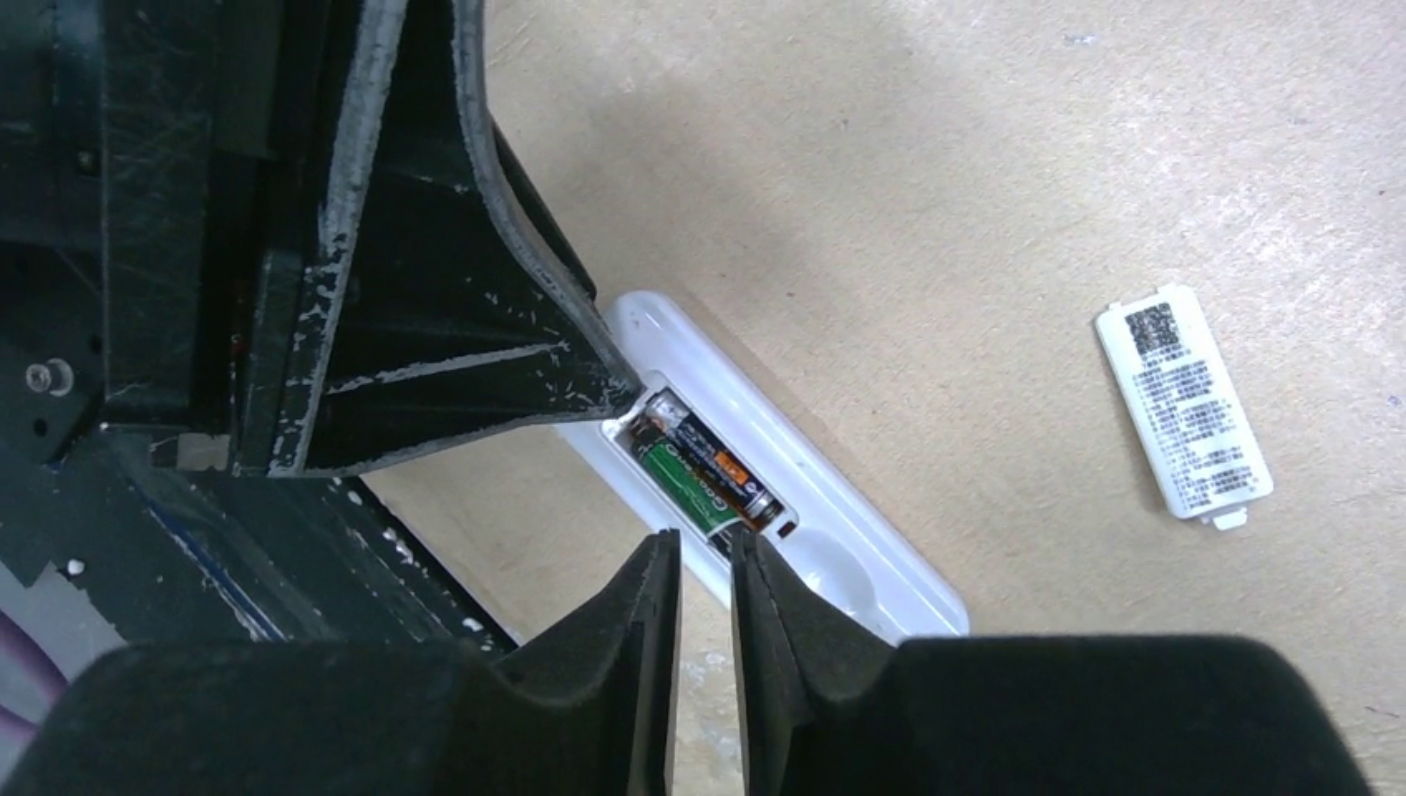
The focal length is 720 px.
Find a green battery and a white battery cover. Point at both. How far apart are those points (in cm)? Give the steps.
Green battery: at (680, 481), depth ≈ 19.4 cm
White battery cover: at (1184, 407), depth ≈ 17.9 cm
Difference across the image ≈ 12.9 cm
Depth difference = 19.4 − 17.9 = 1.5 cm
Distance = √(difference across the image² + depth difference²) = √(12.9² + 1.5²) = 13.0 cm
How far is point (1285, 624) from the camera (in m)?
0.184
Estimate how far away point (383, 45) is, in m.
0.080
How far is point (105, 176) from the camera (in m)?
0.084
